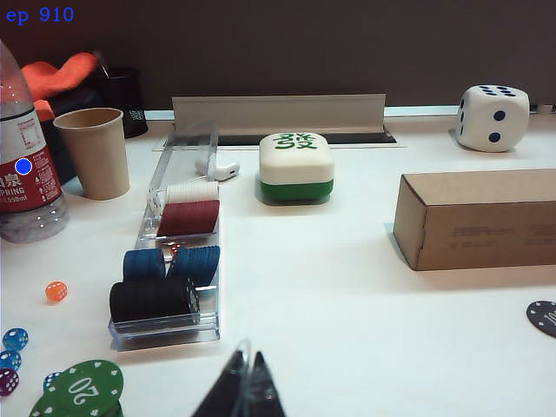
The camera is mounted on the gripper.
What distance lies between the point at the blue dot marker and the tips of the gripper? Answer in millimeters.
Approximately 366 millimeters.
